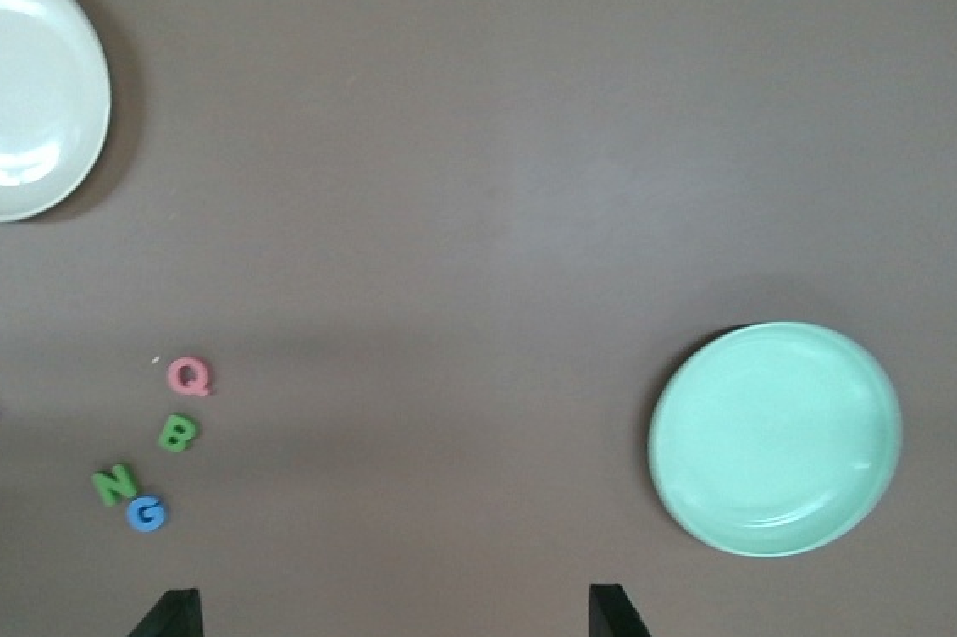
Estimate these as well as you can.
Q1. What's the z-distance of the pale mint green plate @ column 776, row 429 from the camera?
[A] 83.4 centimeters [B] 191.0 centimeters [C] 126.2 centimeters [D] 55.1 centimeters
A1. D

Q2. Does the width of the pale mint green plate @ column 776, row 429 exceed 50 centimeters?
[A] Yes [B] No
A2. B

